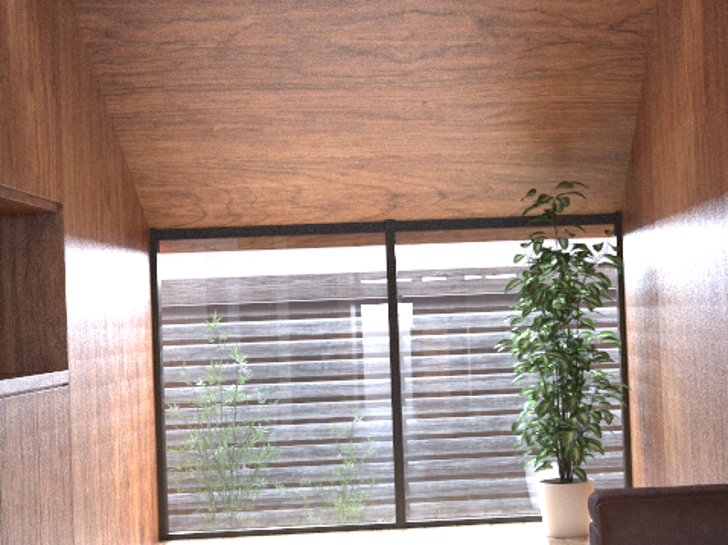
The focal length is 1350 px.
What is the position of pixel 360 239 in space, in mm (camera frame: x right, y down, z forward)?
(-16, -166, 6912)

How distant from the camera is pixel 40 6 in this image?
5.15 meters

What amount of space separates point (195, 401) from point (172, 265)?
2.27ft

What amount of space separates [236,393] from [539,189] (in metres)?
1.84

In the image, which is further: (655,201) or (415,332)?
(415,332)

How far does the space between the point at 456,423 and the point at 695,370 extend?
2060 mm

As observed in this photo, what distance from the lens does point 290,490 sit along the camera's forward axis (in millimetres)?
6891

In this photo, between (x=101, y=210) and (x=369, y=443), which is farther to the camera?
(x=369, y=443)

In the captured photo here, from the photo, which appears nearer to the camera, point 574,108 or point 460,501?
point 574,108

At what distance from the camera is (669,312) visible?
5.51 metres

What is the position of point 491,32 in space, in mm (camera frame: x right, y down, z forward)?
(540, -1020, 5721)

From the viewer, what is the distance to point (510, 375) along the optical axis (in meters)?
6.85

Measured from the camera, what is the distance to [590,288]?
244 inches

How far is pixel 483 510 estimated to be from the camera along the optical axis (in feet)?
22.4

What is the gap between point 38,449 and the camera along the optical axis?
491 centimetres

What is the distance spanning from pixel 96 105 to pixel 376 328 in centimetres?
182

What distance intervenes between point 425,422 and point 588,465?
861 millimetres

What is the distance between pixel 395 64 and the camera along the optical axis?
5.89 meters

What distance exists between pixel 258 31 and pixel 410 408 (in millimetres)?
2156

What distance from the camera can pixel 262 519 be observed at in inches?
271

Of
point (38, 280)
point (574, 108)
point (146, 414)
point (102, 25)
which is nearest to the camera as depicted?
point (38, 280)

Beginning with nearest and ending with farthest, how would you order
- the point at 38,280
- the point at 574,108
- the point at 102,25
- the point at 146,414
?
the point at 38,280, the point at 102,25, the point at 574,108, the point at 146,414

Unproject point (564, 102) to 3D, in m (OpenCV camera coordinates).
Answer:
(0.91, -0.78, 6.10)
